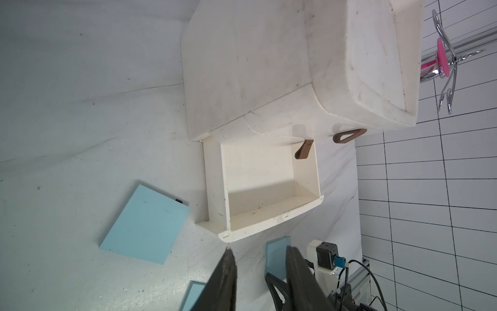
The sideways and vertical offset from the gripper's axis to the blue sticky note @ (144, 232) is 5.9 in left and 4.0 in down.
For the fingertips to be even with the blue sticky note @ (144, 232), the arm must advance 4.0 in.
